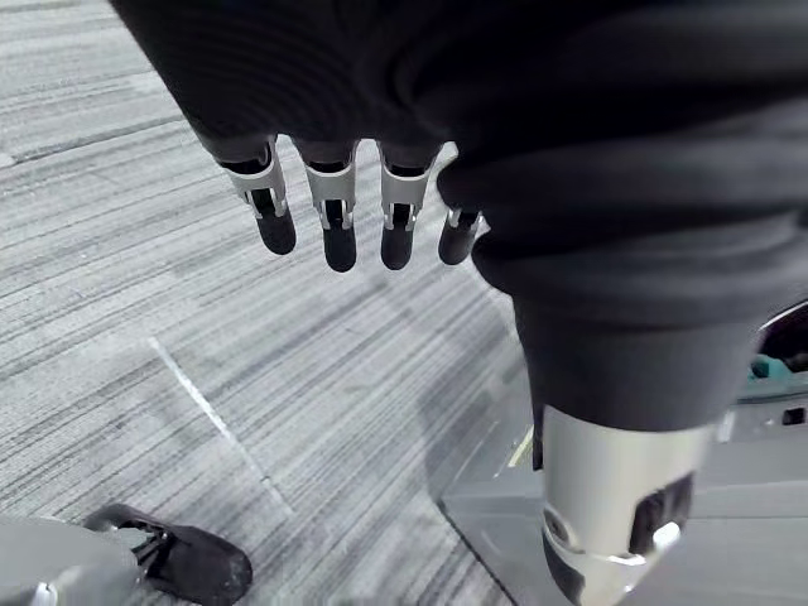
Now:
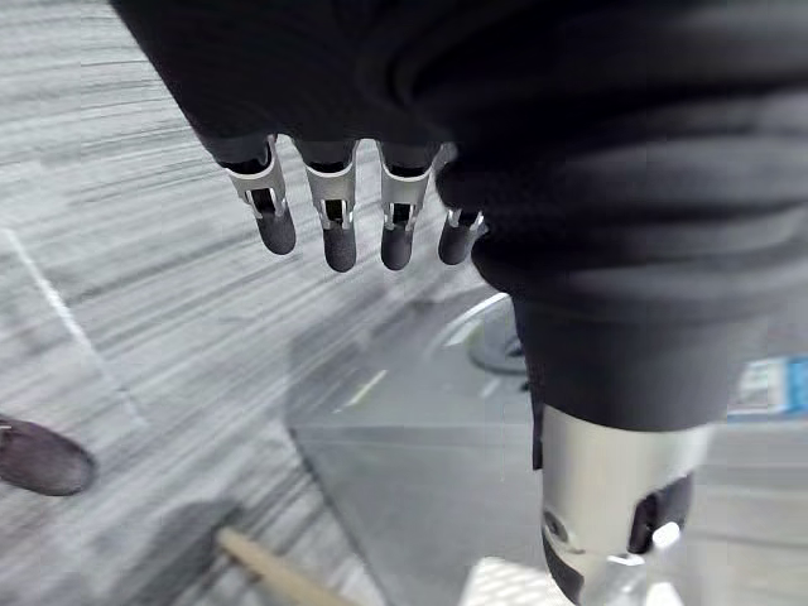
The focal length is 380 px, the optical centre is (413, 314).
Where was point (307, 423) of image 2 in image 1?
[456, 493]
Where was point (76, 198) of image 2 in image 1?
[206, 299]
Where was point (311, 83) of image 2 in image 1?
on the gripper
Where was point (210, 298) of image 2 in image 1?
[332, 369]
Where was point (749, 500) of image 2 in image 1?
out of view
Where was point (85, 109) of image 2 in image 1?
[203, 218]
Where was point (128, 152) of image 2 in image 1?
[242, 246]
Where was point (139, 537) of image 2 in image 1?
out of view
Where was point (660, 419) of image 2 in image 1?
on the gripper
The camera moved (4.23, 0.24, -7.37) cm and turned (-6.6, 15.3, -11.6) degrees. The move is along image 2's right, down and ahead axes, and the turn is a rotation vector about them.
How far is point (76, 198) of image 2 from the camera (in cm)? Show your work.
Same point in image 1: (206, 299)
Lens distortion: small
Corrected for the turn = (206, 299) rotated by (6.6, -15.3, 11.6) degrees = (57, 183)
Disparity in x = 57 − 76 = -19 px
Pixels from centre = 57 − 413 = -356 px
Depth = (focal length × move right − pixels from centre × move ahead) / disparity = (380 × 4.23 − (-356) × (-7.37)) / (-19) = (1607.4 − 2623.72) / (-19) = -1016.32 / (-19) = 53.5 cm
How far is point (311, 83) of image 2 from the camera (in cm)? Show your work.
Same point in image 1: it moves with the camera, so can't triangulate
Estimated depth ≈ 6.6 cm
